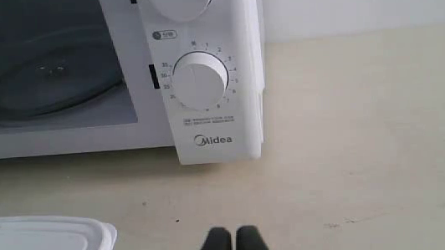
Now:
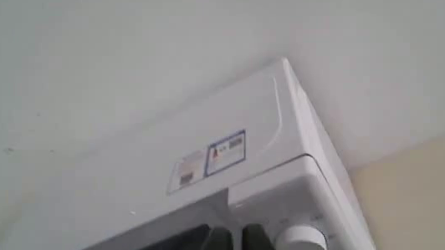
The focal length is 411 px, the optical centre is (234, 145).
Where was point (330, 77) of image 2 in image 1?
out of view
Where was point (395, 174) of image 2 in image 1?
[309, 55]
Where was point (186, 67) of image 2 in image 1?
out of view
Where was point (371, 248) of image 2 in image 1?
[261, 66]
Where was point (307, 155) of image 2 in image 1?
out of view
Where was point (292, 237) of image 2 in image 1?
out of view
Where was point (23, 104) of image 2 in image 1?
out of view
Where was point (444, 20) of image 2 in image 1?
out of view
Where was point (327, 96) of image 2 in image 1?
out of view
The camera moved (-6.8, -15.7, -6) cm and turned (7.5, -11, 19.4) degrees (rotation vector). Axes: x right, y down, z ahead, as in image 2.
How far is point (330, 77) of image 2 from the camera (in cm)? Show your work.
Match in image 1: out of view, so can't triangulate
Estimated depth ≈ 63.7 cm
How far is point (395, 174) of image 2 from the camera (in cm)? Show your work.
Match in image 1: (309, 55)
Lens distortion: small
Without the rotation = (309, 55) rotated by (-7.5, 11, -19.4) degrees = (363, 73)
Shift in y = 73 - 174 = -101 px
Pixels from centre = 73 - 145 = -72 px
Depth = (focal length × move down - pixels from centre × move ahead) / shift = (411 × (-15.7) - (-72) × (-6)) / (-101) = (-6452.7 - 432) / (-101) = -6884.7 / (-101) = 68.2 cm
